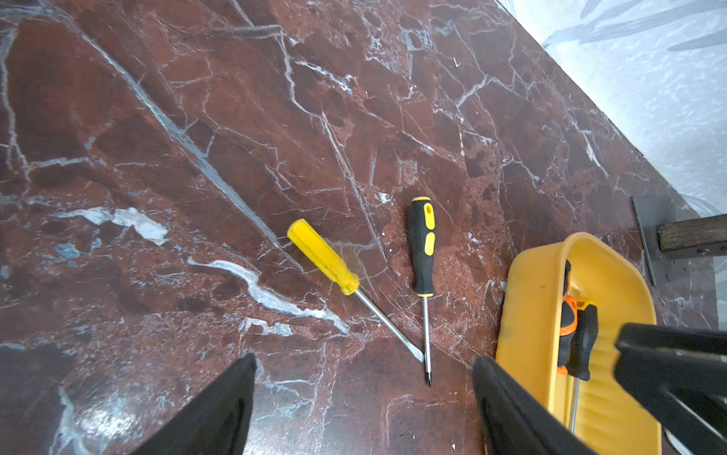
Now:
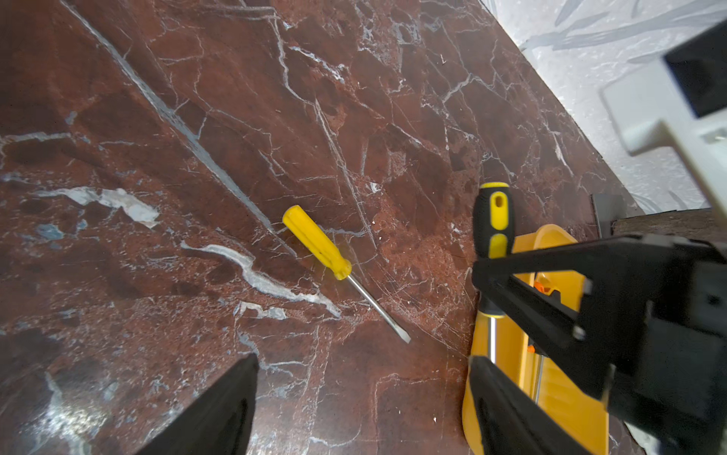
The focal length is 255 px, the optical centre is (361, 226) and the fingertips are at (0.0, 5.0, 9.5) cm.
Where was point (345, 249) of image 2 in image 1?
[353, 262]
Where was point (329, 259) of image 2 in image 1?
[335, 274]
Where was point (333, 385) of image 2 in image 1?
[340, 406]
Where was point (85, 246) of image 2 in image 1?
[98, 264]
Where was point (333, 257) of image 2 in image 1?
[339, 272]
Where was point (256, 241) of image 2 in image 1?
[262, 256]
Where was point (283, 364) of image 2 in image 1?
[288, 382]
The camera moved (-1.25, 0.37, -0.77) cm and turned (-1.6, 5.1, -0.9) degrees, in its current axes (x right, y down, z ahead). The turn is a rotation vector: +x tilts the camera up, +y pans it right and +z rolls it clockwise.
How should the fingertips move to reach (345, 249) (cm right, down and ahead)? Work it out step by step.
Same point in image 1: (353, 262)
Lens distortion: small
Corrected for the turn = (353, 262) rotated by (1.6, -5.1, 0.9) degrees = (330, 255)
Disparity in x = 330 - 345 = -15 px
Pixels from centre = 330 - 361 = -31 px
Depth = (focal length * move right - pixels from centre * move ahead) / disparity = (255 * (-1.25) - (-31) * (-0.77)) / (-15) = (-318.75 - 23.87) / (-15) = -342.62 / (-15) = 22.8 cm
Right of the camera ≈ -1.4 cm
Down from the camera ≈ 1.9 cm
Offset = (right, down, depth) - fingertips = (-1.4, 1.9, 22.8) - (0.0, 5.0, 9.5) = (-1.4, -3.1, 13.3) cm
Between the fingers? no
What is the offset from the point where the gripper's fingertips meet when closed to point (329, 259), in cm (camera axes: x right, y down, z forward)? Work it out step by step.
Same point in image 1: (335, 274)
Lens distortion: small
Corrected for the turn = (335, 274) rotated by (1.6, -5.1, 0.9) degrees = (311, 267)
Disparity in x = 311 - 329 = -18 px
Pixels from centre = 311 - 361 = -50 px
Depth = (focal length * move right - pixels from centre * move ahead) / disparity = (255 * (-1.25) - (-50) * (-0.77)) / (-18) = (-318.75 - 38.5) / (-18) = -357.25 / (-18) = 19.8 cm
Right of the camera = (x - centre x) * depth / focal length = (329 - 361) * 19.8 / 255 = -2.5 cm
Down from the camera = (y - centre y) * depth / focal length = (259 - 226) * 19.8 / 255 = 2.6 cm
Offset = (right, down, depth) - fingertips = (-2.5, 2.6, 19.8) - (0.0, 5.0, 9.5) = (-2.5, -2.4, 10.3) cm
Between the fingers? no
